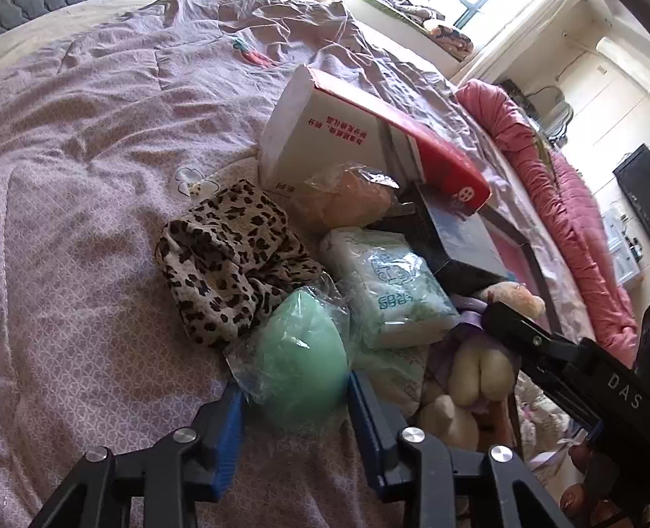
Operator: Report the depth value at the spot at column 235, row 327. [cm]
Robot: 11.7 centimetres.
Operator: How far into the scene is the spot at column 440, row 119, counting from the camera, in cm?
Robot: 62.1 centimetres.
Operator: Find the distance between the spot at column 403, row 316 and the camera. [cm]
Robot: 13.7 centimetres.
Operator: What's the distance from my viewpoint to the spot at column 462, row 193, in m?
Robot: 0.228 metres.
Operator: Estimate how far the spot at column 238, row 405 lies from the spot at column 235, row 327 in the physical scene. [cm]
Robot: 3.6 centimetres.
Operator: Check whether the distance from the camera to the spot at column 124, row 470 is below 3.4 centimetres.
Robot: No.
